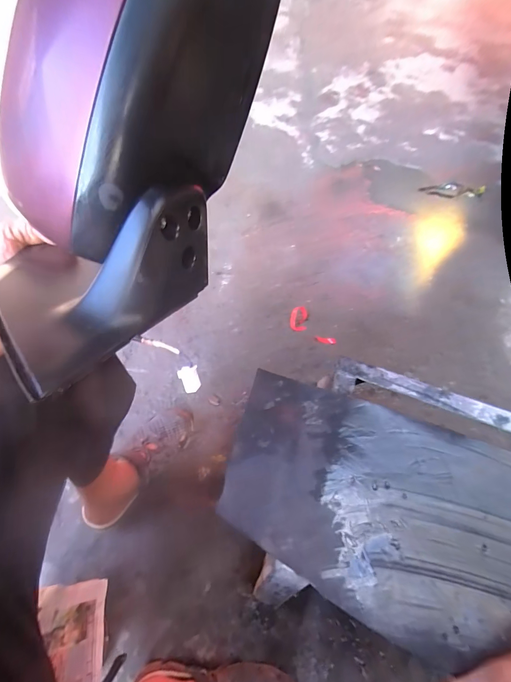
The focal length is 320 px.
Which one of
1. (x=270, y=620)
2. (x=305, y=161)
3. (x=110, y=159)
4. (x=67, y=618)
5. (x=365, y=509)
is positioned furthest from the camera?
(x=305, y=161)

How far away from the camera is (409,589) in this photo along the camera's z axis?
1.075 feet

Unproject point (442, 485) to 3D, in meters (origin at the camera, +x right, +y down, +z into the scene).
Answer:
(0.212, 0.165, 0.373)

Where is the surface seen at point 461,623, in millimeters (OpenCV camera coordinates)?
(197, 272, 315)

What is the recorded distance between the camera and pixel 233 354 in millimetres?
823

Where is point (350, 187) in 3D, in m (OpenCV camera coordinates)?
(0.327, -0.534, 1.138)

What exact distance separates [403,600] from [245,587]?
375 millimetres

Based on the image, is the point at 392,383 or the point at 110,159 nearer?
the point at 110,159

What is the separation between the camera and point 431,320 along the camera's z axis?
2.865 feet

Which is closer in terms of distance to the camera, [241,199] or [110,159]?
[110,159]

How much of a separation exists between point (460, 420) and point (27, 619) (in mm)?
528

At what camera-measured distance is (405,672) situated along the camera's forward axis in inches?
21.33

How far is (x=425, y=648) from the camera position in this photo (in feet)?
0.999

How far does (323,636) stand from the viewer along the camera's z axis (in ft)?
1.842

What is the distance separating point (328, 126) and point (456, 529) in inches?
53.83

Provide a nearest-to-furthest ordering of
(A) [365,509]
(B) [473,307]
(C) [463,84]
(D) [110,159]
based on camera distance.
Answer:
(D) [110,159] < (A) [365,509] < (B) [473,307] < (C) [463,84]

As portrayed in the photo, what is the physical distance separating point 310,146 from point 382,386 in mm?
1088

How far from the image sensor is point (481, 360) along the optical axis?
82.6cm

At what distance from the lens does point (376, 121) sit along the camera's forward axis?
1265 mm

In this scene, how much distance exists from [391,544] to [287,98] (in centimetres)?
158.3

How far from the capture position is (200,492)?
25.62 inches

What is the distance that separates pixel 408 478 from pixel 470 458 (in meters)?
0.079

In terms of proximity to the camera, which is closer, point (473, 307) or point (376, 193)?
point (473, 307)
